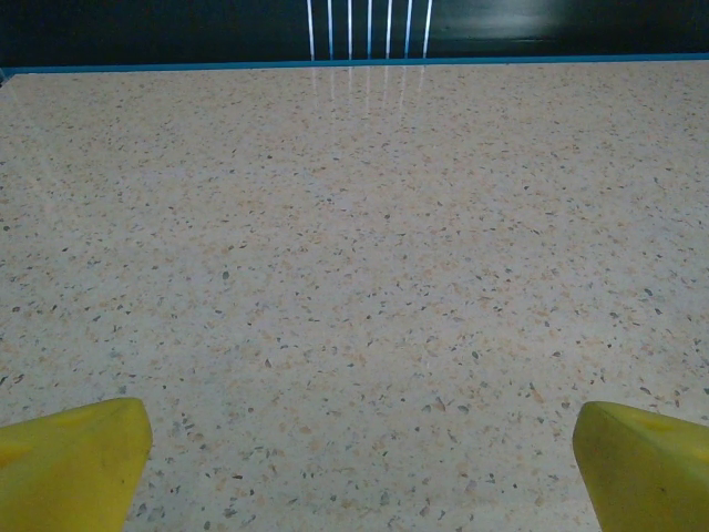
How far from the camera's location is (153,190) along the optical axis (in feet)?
0.877

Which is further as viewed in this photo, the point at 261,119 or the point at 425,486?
the point at 261,119

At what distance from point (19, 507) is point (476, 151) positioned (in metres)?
0.292

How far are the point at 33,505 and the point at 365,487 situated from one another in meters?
0.111

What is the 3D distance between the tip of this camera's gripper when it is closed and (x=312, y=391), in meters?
0.087

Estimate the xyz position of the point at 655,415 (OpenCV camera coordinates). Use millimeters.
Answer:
(58, 29, 82)

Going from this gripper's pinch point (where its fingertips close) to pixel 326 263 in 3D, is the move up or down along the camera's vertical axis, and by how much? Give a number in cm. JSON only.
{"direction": "up", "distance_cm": 3.5}

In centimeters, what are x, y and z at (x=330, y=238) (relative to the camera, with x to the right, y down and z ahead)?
(-1.3, -1.5, 23.7)

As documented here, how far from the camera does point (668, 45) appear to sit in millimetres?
434

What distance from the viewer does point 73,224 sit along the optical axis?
24.6 centimetres

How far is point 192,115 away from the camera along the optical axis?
32.9 centimetres

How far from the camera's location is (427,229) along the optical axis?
242 mm

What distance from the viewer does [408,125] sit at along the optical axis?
0.319m

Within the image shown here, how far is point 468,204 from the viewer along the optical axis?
10.12 inches

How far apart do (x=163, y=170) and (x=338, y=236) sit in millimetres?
132

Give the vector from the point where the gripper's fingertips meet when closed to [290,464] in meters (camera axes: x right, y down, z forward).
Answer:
(-0.025, 0.039, 0.064)

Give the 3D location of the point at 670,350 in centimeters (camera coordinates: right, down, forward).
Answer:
(14.0, 3.8, 18.9)

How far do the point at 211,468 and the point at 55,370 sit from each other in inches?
3.34

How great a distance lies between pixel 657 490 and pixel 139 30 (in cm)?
48.6

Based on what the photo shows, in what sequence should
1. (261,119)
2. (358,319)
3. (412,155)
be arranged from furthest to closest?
1. (261,119)
2. (412,155)
3. (358,319)

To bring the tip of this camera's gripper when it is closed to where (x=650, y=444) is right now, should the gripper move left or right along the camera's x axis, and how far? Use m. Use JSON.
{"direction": "right", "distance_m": 0.048}

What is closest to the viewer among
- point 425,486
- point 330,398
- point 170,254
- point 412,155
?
point 425,486

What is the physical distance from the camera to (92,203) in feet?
0.847

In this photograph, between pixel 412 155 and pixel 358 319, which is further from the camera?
pixel 412 155

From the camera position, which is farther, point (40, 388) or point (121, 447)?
point (40, 388)

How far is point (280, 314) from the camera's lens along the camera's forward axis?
0.665ft
